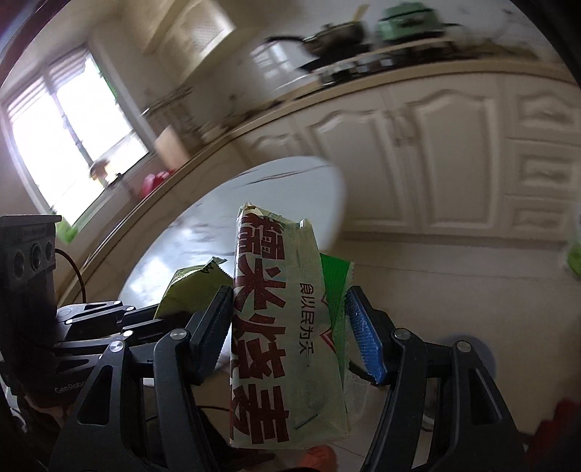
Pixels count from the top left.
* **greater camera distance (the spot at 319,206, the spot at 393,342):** The spot at 319,206.
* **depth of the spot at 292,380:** 8.5 centimetres.
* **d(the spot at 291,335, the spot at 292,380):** 2.2 centimetres.
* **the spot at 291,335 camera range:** 9.9 centimetres.
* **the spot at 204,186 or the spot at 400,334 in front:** The spot at 400,334.
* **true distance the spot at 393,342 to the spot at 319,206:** 22.2 centimetres.
